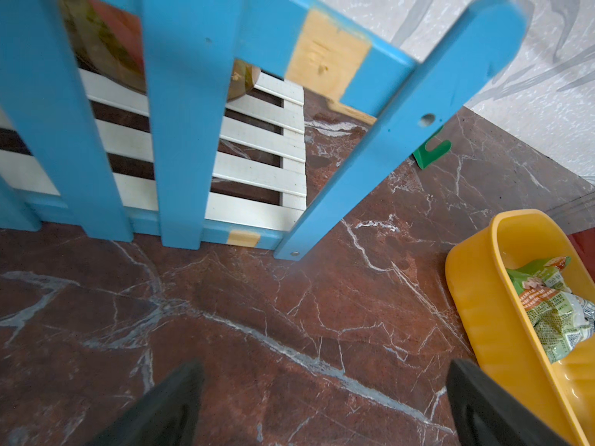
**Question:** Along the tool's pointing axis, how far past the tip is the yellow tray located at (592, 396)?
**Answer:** 4.2 in.

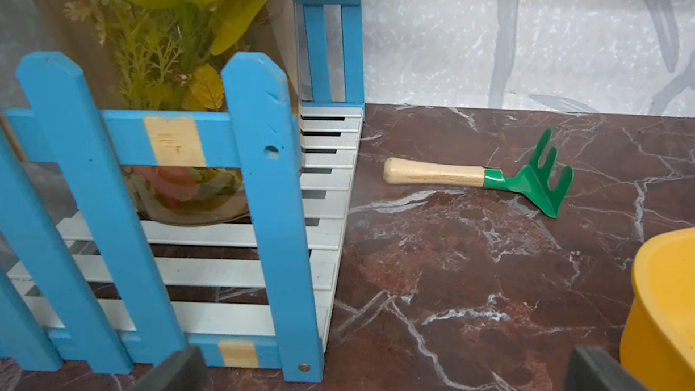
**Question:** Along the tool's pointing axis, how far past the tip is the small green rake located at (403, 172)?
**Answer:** 9.0 in.

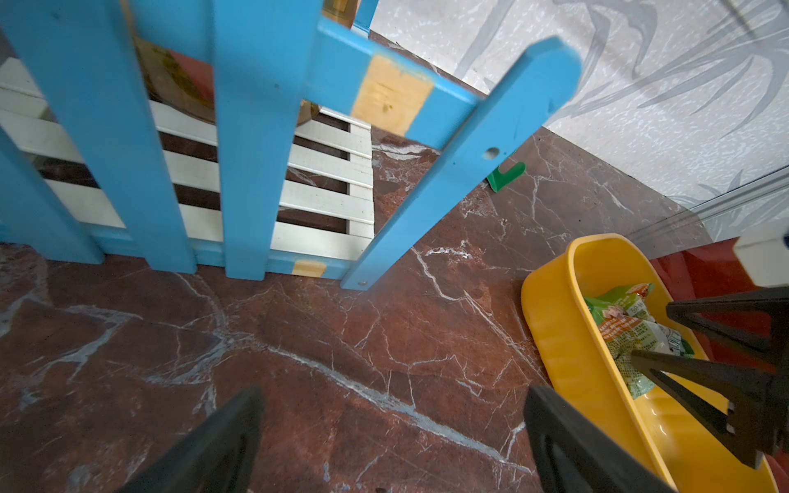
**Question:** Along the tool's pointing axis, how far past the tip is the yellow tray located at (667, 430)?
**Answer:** 4.2 in.

